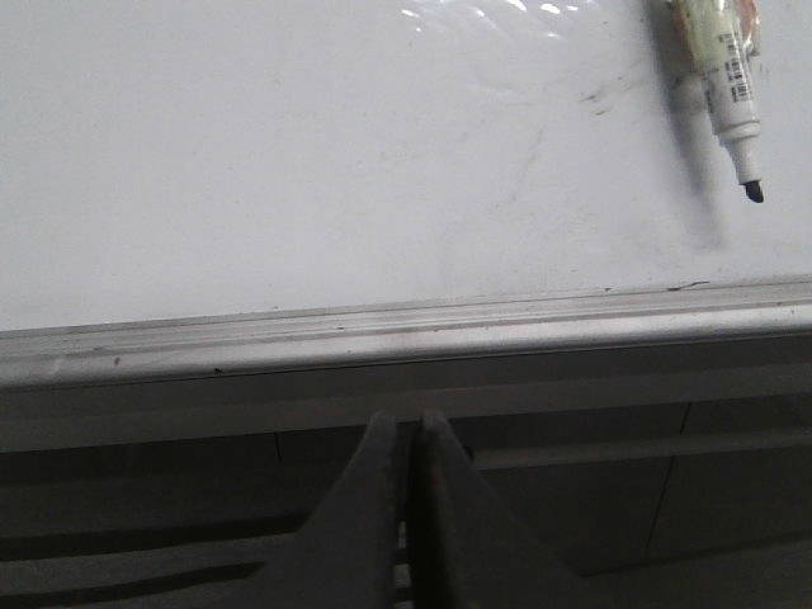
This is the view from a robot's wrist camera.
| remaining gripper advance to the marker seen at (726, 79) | 12.9 cm |
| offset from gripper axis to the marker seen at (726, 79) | right by 11.2 cm, up by 6.0 cm |
